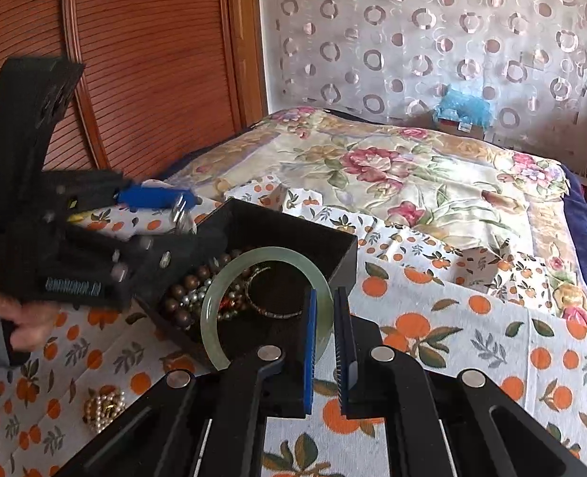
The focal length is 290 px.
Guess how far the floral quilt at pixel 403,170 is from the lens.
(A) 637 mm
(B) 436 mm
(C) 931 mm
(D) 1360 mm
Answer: C
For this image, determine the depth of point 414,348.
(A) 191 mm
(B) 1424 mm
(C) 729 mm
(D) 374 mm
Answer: A
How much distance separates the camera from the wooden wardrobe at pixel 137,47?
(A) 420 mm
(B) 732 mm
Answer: B
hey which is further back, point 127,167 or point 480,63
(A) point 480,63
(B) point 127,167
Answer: A
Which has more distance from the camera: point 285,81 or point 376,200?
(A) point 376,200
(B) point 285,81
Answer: B
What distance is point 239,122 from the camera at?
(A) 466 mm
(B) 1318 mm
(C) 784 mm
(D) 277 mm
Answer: B
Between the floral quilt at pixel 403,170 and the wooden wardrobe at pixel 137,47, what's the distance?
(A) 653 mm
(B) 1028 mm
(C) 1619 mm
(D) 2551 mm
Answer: B
